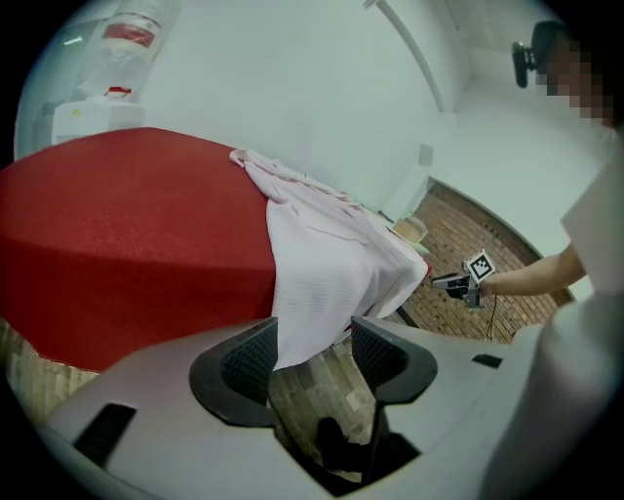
Along the camera's viewing axis, the surface at (239, 169) is 27.8 cm out.
Measured from the camera, the surface at (418, 160) is 123.2 cm away.
The surface at (336, 366) has a depth from the camera of 76.3 cm.
Looking at the surface at (350, 382) and the surface at (282, 230), the camera sits closer to the surface at (282, 230).
Relative to the camera, the surface at (439, 322) sits at a depth of 114.6 cm.
The vector from the surface at (439, 322) to the surface at (418, 160) has a length of 169.0 cm.
